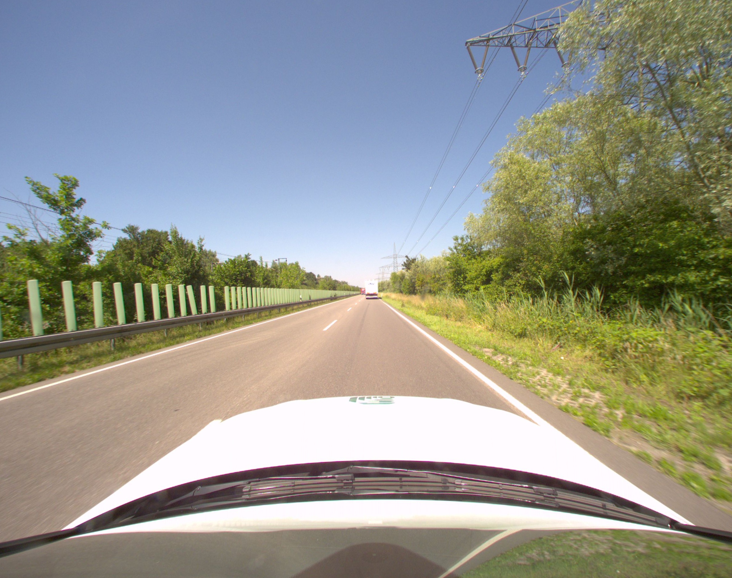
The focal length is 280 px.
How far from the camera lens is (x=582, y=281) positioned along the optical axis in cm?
961

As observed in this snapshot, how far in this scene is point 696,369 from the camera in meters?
3.55

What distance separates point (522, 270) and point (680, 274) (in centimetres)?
604

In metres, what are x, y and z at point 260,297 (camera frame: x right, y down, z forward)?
(-6.85, 0.54, 18.21)

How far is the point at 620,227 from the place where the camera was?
28.6 ft

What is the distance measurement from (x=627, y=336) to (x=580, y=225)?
20.5ft

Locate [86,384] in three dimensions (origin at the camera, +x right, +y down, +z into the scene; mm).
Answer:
(-4937, 1663, 4981)

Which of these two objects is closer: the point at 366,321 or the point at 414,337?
the point at 414,337

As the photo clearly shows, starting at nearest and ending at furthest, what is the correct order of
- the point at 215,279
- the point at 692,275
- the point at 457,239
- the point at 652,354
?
1. the point at 652,354
2. the point at 692,275
3. the point at 215,279
4. the point at 457,239

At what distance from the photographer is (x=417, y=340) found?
28.1 feet

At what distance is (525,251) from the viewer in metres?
12.1

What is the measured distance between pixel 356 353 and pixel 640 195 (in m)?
8.32

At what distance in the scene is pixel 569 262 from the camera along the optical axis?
998cm

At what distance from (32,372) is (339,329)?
8.11 m

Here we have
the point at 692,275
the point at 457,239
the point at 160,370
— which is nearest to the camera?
the point at 160,370

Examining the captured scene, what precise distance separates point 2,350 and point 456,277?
21.2 meters

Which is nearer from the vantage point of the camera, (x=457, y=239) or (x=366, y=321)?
(x=366, y=321)

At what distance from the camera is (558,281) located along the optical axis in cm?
1104

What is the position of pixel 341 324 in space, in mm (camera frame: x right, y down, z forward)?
(-1182, 1654, 13339)

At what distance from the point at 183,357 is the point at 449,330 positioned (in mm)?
8143

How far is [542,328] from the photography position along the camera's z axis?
7791mm

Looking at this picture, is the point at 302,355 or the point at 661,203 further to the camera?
the point at 661,203

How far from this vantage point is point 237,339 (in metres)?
9.51
